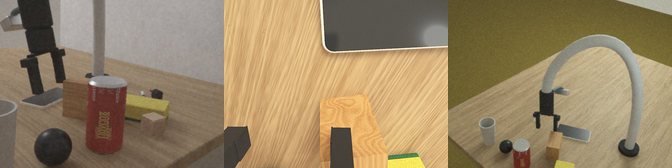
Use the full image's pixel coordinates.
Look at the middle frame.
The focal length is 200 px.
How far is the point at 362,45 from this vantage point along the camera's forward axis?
7.23 inches

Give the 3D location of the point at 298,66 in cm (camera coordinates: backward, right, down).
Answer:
(-19.9, -3.8, -1.7)

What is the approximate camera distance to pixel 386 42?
18.4 cm

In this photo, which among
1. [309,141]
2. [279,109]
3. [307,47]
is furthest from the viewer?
[309,141]

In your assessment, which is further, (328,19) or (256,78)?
(256,78)

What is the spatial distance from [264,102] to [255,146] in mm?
70

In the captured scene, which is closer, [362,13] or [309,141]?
[362,13]

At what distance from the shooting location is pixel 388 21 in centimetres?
17.4

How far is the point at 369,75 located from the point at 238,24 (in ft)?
0.438

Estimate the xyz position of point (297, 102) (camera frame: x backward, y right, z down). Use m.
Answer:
(-0.220, -0.043, 0.020)

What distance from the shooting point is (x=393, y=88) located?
220 mm

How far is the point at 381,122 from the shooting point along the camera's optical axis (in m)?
0.245

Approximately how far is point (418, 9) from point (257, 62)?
15.6cm

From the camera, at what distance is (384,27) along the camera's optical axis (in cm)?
17.7

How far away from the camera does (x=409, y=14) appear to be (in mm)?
173

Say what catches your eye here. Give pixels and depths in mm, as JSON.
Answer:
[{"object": "phone", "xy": [383, 25], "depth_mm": 175}, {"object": "block", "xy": [361, 131], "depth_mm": 173}]

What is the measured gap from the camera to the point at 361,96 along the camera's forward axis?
217 millimetres

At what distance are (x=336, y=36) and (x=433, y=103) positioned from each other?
14.4 centimetres
